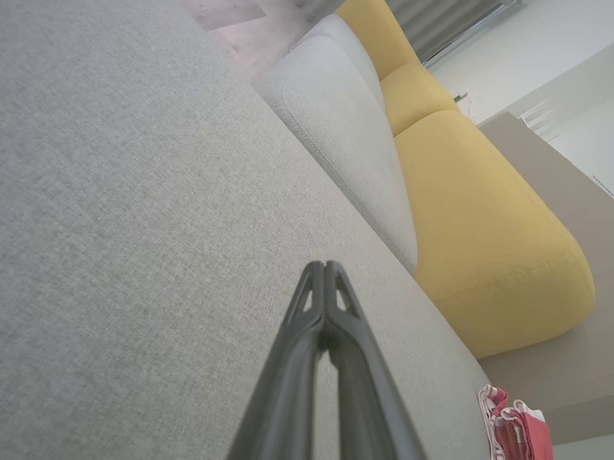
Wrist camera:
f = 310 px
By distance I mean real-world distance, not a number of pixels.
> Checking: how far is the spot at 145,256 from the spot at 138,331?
40 mm
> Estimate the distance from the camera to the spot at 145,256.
167 mm
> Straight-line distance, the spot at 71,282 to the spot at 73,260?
11 mm
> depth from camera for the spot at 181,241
189 mm
